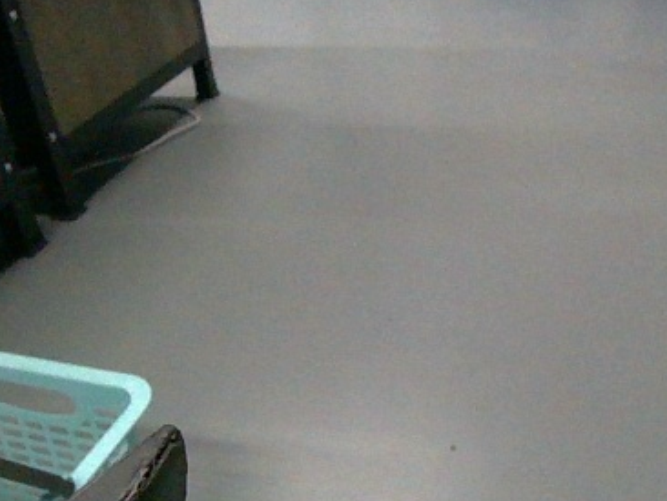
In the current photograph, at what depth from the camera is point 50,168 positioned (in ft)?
4.444

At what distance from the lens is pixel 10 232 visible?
1.273 metres

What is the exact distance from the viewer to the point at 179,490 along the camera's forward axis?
0.323 ft

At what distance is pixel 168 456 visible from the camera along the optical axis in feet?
0.305

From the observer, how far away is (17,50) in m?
1.251

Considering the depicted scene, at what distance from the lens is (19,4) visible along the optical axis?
1.253m
